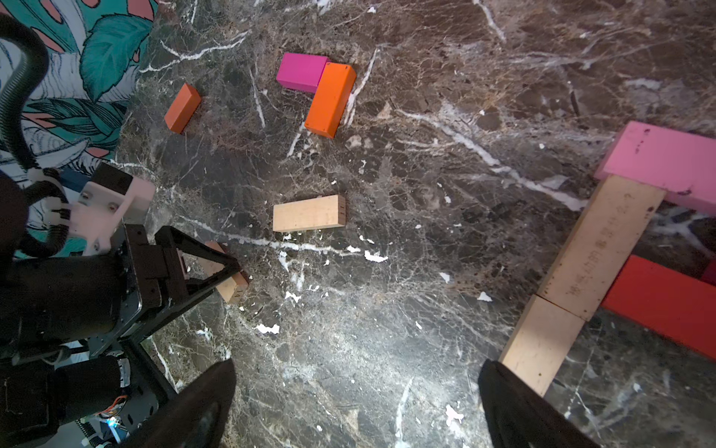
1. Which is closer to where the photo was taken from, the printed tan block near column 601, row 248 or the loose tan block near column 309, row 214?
the printed tan block
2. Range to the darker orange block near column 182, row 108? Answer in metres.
0.351m
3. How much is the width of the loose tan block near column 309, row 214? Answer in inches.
1.1in
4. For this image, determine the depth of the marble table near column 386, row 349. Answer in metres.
0.201m
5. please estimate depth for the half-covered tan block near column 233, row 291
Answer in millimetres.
265mm
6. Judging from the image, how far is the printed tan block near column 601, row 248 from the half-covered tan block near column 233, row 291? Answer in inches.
11.7in
